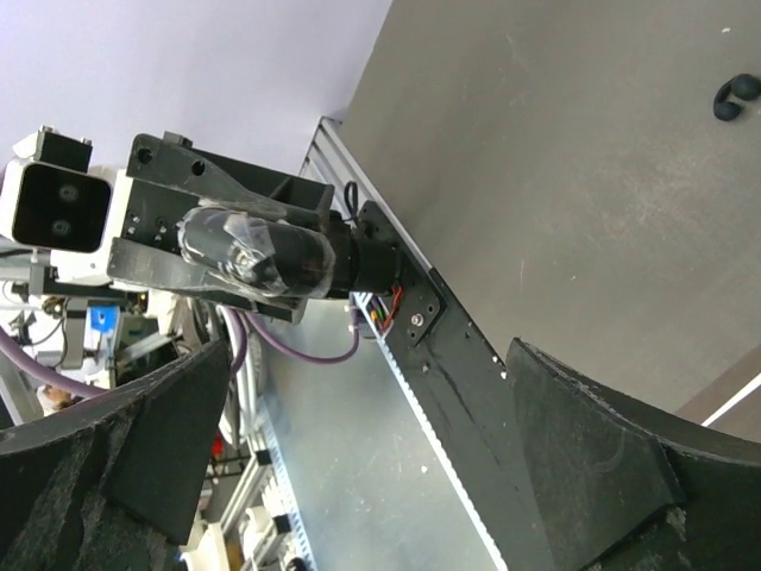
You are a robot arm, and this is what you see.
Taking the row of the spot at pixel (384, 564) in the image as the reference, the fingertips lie above it.
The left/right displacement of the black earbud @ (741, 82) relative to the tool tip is 21.9cm to the right.
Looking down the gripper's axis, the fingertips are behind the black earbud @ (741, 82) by 18.9cm.
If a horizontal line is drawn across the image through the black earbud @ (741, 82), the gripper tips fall below it.
